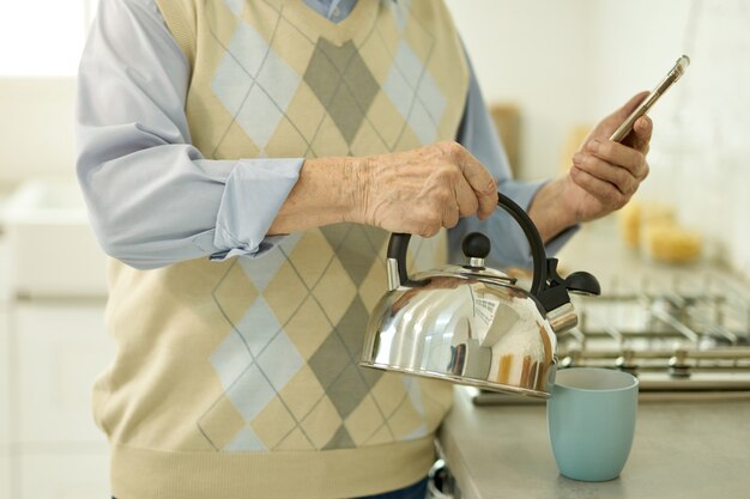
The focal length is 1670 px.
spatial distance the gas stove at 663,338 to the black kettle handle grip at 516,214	0.68 m
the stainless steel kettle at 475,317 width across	0.23 m
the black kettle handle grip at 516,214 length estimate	0.15 m
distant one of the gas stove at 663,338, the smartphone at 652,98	the gas stove
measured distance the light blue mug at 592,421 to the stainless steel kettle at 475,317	0.20 m
